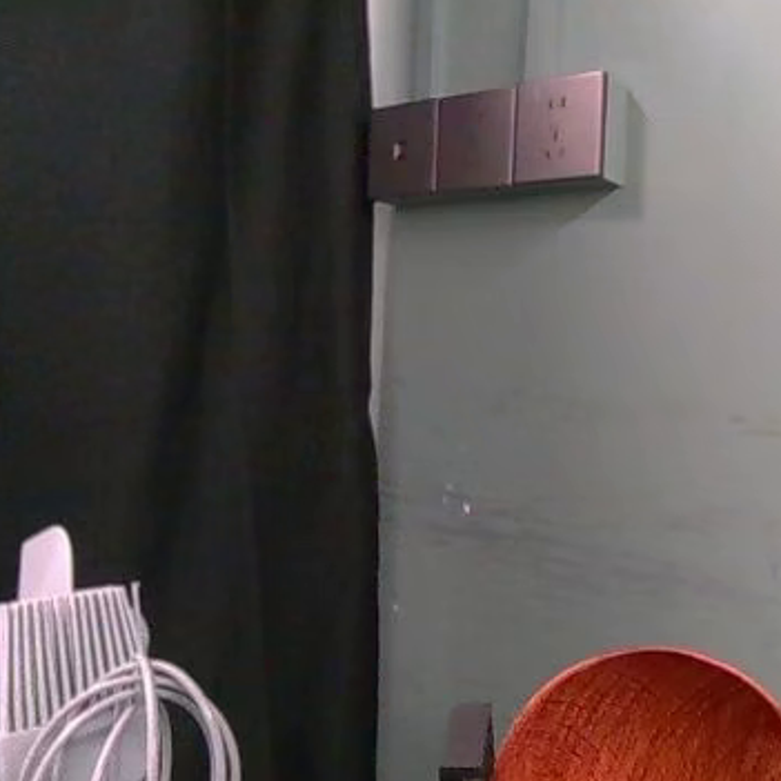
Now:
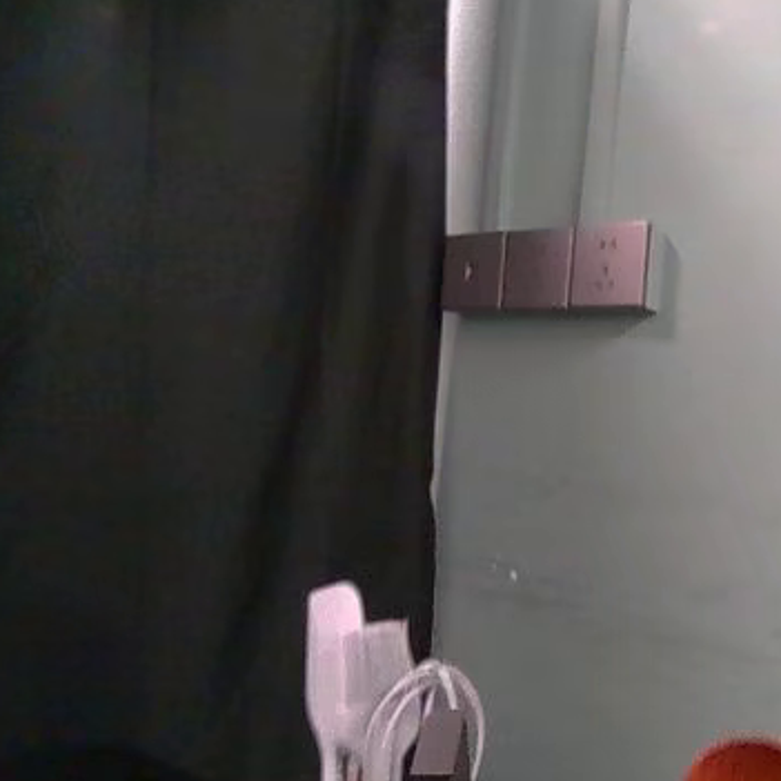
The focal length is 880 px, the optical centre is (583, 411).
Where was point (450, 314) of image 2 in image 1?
[382, 206]
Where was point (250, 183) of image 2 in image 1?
[116, 42]
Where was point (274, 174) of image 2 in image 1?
[148, 31]
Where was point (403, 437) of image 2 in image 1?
[331, 350]
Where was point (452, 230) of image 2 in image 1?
[379, 103]
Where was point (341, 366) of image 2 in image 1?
[250, 267]
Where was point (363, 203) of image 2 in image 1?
[267, 69]
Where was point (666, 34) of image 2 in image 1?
out of view
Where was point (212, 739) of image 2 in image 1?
hidden
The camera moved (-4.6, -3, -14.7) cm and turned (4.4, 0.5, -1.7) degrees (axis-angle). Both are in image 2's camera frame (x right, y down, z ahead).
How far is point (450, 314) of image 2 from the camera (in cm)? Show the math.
Same point in image 1: (382, 206)
Lens distortion: small
Without the rotation = (382, 206) rotated by (-4.4, -0.5, 1.7) degrees = (382, 270)
Disparity in x = 382 - 450 = -68 px
Pixels from centre = 382 - 583 = -201 px
Depth = (focal length · move right - pixels from centre · move ahead) / disparity = (880 · (-4.6) - (-201) · (-14.7)) / (-68) = (-4048 - 2954.7) / (-68) = -7002.7 / (-68) = 103.0 cm
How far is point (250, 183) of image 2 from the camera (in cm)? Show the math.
Same point in image 1: (116, 42)
Lens distortion: small
Without the rotation = (116, 42) rotated by (-4.4, -0.5, 1.7) degrees = (130, 104)
Disparity in x = 130 - 250 = -120 px
Pixels from centre = 130 - 583 = -453 px
Depth = (focal length · move right - pixels from centre · move ahead) / disparity = (880 · (-4.6) - (-453) · (-14.7)) / (-120) = (-4048 - 6659.1) / (-120) = -10707.1 / (-120) = 89.2 cm
